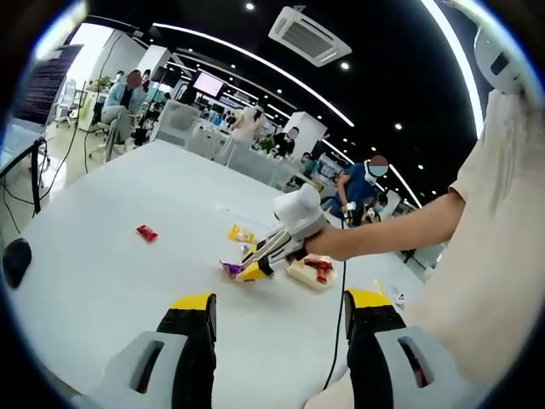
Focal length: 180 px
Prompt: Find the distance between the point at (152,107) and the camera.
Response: About 257.9 cm from the camera.

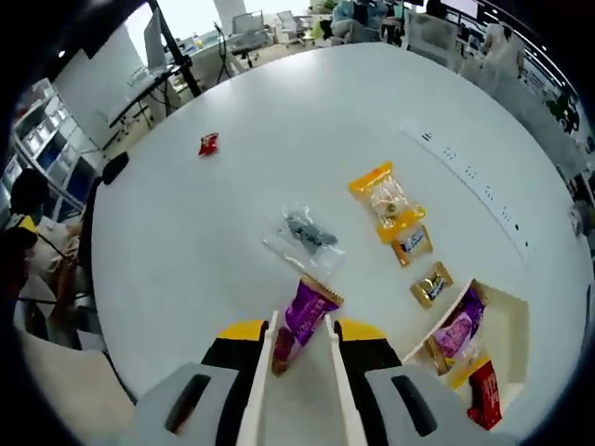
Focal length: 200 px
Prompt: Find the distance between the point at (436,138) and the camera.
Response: About 22.4 cm from the camera.

